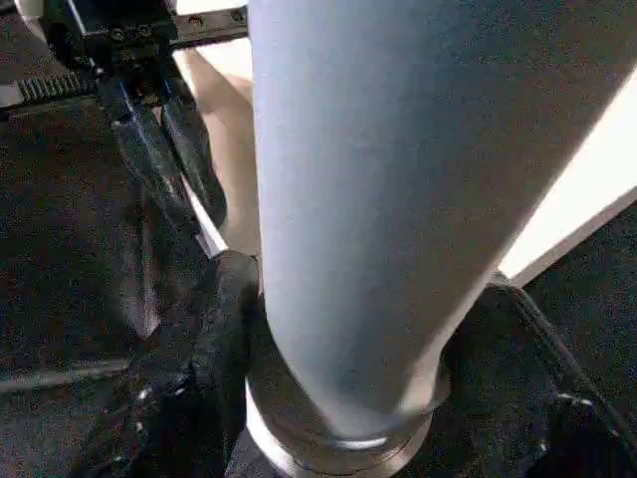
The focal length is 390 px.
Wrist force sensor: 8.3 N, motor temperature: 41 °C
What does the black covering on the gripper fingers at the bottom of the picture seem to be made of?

It looks like a shiny black plastic or rubbery material.

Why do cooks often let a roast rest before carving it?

Resting helps the meat hold on to its juices when it is cut.

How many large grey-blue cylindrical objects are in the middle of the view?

There is one.

how much farther is the spot at pixel (x=153, y=217) compared to the tube at (x=378, y=199)
Report lengths in centimetres. Use a full sentence.

The depth of the spot at pixel (x=153, y=217) minus the depth of the tube at (x=378, y=199) comes out to 19.3 centimetres.

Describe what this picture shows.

A large, smooth grey-blue cylindrical object fills the middle of a close-up view, with black gripper parts near the bottom and another dark robotic gripper at the upper left.

Which is the more faraway one, the spot at pixel (x=153, y=311) or the spot at pixel (x=417, y=234)? Use a full sentence.

Looking at the spot at pixel (x=153, y=311) and the spot at pixel (x=417, y=234), the one further back is the spot at pixel (x=153, y=311).

What's the camera depth reading for the spot at pixel (x=380, y=215), in centimetres? Use a full sentence.

The photo places the spot at pixel (x=380, y=215) at a depth of 5.0 centimetres.

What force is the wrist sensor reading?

8.3 N.

